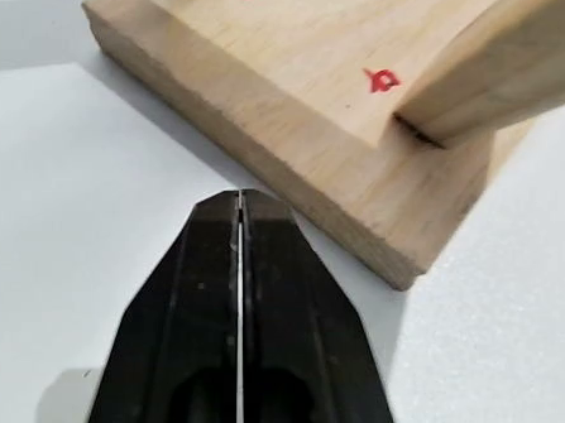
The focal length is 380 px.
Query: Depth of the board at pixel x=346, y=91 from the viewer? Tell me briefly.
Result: Maybe 11.6 cm.
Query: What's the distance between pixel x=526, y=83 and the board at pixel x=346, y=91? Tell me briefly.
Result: ~4.8 cm
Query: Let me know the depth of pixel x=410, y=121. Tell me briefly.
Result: The depth is 11.2 cm.
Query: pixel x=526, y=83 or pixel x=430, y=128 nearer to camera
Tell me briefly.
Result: Pixel x=526, y=83 is closest.
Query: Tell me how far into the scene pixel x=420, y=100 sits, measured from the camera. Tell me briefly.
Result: Pixel x=420, y=100 sits about 10.4 cm away.
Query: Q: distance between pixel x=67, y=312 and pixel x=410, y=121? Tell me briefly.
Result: My estimate is 11.7 cm.
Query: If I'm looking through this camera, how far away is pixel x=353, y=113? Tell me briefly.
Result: It's 11.5 cm away.
